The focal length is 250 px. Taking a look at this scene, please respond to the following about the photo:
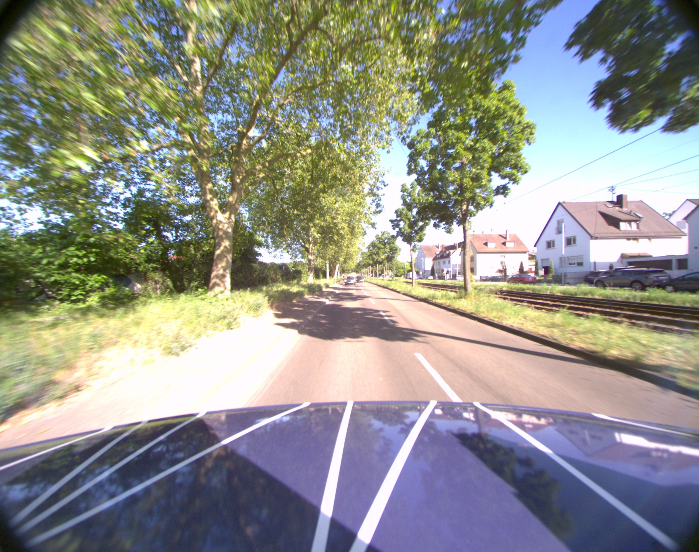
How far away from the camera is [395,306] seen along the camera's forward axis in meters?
13.4

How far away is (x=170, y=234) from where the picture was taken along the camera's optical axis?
44.1 ft

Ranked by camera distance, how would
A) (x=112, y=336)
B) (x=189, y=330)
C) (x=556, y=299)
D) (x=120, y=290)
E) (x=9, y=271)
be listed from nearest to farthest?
1. (x=112, y=336)
2. (x=189, y=330)
3. (x=9, y=271)
4. (x=120, y=290)
5. (x=556, y=299)

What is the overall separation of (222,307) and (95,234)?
18.4 ft

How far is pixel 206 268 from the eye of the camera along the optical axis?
17.3 metres

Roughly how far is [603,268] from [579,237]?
4813 mm

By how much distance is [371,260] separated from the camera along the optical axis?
60890 millimetres

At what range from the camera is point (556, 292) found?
16.4 meters

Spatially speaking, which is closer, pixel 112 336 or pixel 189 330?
pixel 112 336

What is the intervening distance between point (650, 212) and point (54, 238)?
58.4m

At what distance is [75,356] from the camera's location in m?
3.39

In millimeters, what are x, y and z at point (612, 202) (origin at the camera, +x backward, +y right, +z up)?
(-35337, 37688, 10912)

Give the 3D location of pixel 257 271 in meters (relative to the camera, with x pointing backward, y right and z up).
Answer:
(-26.88, -10.20, 0.78)

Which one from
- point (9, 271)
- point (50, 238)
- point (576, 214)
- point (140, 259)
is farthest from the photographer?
point (576, 214)

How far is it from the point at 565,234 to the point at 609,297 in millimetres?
28909

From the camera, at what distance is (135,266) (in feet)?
40.5

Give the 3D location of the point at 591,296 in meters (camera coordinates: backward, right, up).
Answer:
(-13.94, 13.65, -0.98)

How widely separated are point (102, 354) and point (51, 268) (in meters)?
8.49

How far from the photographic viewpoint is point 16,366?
3115 millimetres

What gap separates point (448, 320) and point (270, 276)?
963 inches

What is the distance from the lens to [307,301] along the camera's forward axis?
15550 mm

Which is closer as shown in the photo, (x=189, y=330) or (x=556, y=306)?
(x=189, y=330)

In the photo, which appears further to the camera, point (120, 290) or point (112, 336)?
point (120, 290)
